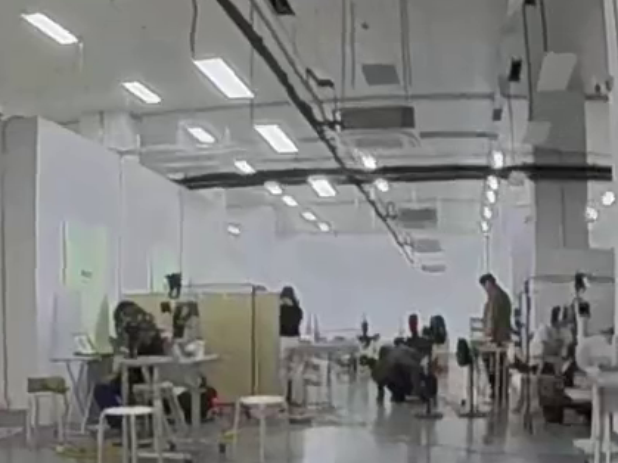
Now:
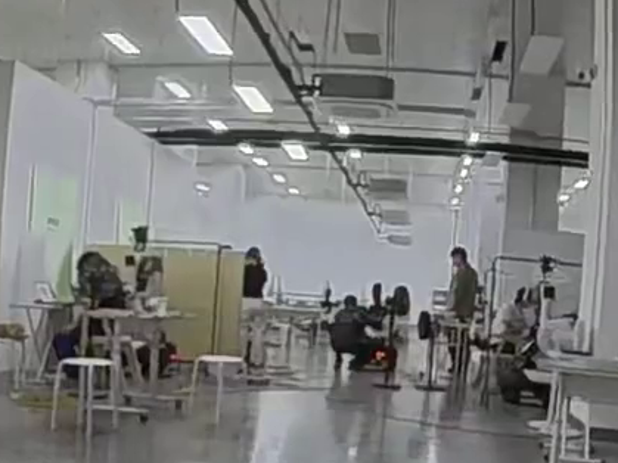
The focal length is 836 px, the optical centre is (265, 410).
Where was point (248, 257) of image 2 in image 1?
[282, 296]
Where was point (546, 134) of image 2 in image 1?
[569, 151]
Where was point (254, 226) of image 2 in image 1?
[287, 265]
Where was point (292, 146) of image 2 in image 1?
[319, 182]
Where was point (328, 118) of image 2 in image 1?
[352, 152]
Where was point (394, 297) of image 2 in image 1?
[431, 326]
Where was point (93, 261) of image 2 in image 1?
[129, 310]
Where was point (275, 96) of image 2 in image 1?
[297, 134]
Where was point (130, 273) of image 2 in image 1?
[166, 320]
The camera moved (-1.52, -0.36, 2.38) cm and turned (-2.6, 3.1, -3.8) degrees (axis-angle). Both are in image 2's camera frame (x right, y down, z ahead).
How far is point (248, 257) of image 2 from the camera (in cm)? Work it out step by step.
In image 1: (282, 296)
Lens distortion: small
Corrected for the turn = (282, 296) rotated by (2.6, -3.1, 3.8) degrees = (246, 257)
Parallax in x = 246 − 248 = -2 px, too small to triangulate
Depth ≈ 788.8 cm
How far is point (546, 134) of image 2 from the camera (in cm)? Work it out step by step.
In image 1: (569, 151)
Lens distortion: too large to triangulate
Depth ≈ 765.4 cm
